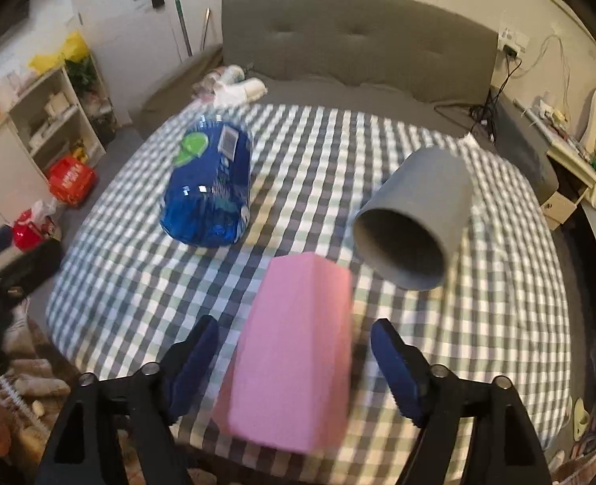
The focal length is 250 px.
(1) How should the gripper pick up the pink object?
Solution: Close the jaws gently on its two long sides, keeping it centred between them, then lift slowly.
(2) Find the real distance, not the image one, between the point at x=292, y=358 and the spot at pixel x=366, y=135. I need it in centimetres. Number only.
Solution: 26.4
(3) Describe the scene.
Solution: A gripper with two dark jaws is held over a surface covered in a checked cloth, with a pink block-like object between the jaws. A blue plastic container with a green label and a hollow grey cylinder lie further back. Behind them are a grey sofa, some cables and a cluttered shelf.
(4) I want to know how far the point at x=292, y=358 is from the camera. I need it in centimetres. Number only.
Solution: 9.6
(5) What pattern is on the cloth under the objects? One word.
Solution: Checked
